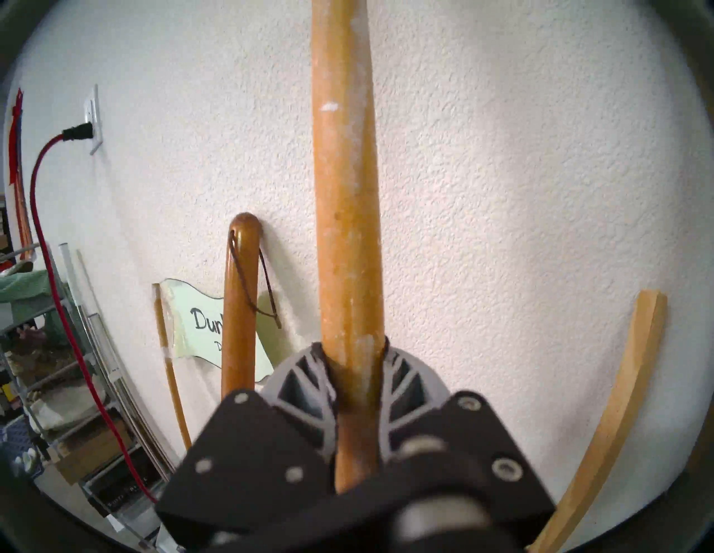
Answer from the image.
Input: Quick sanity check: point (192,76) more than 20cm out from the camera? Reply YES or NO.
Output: YES
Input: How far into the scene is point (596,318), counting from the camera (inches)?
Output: around 7.1in
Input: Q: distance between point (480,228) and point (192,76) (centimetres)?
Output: around 33.8cm
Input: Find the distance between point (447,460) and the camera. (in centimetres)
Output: around 5.3cm
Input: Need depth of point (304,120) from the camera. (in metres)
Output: around 0.229m
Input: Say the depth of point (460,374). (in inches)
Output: around 9.6in
